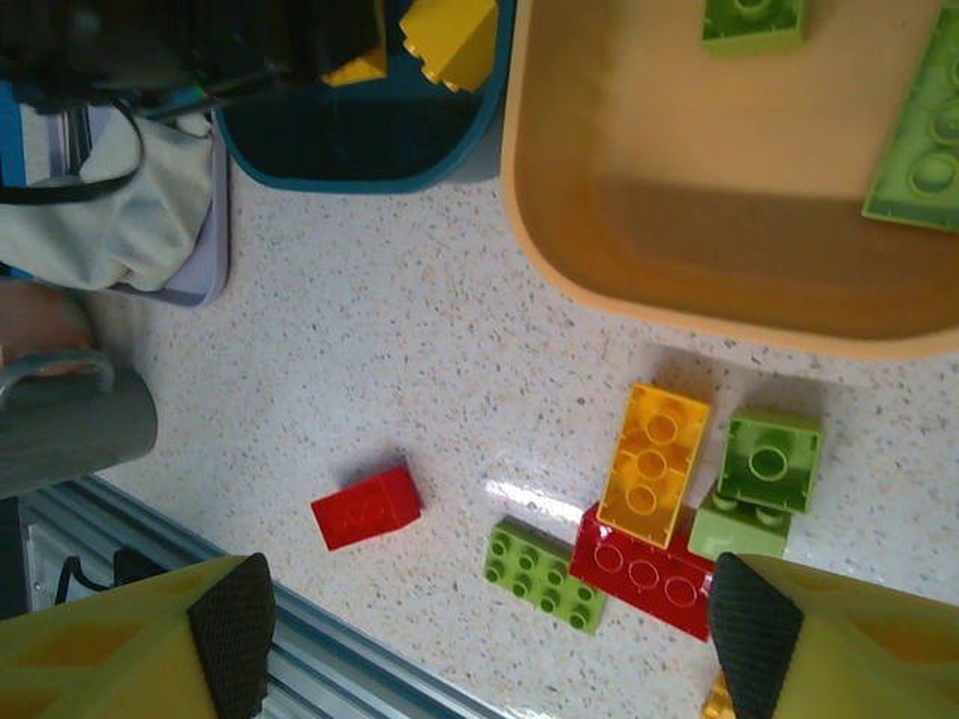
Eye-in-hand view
[INFO] the small green lego at (730, 525) offset from the gripper tips along pointing direction: 3.9 inches
[INFO] sideways offset of the orange bin at (687, 186) from fingertips: right by 3.1 inches
[INFO] the orange bin at (687, 186) distance from viewpoint: 9.2 inches
[INFO] sideways alignment to the small green lego at (730, 525): right by 3.6 inches
